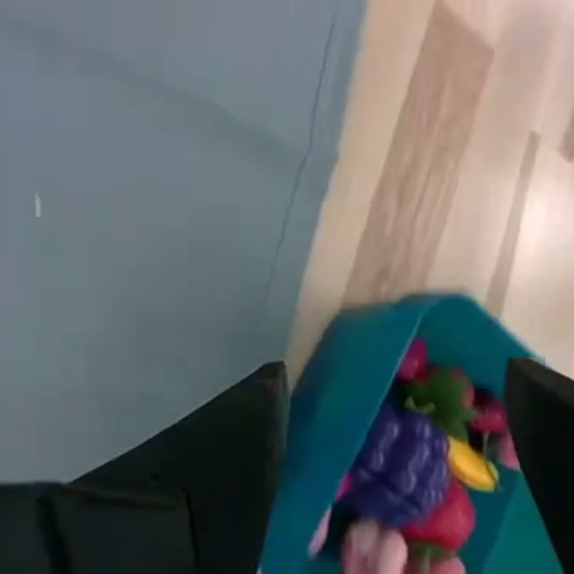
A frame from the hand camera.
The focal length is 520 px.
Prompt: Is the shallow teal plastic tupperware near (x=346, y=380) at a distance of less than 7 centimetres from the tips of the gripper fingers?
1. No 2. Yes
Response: 1

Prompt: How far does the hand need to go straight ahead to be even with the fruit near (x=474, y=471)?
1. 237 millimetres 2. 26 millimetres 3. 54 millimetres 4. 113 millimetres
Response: 4

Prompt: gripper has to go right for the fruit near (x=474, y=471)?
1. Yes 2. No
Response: 1

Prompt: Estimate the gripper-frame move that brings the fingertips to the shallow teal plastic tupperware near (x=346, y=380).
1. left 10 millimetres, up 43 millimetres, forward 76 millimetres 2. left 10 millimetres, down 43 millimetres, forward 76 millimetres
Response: 2

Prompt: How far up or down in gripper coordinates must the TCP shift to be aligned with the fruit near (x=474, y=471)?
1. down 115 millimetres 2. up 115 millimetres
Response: 1

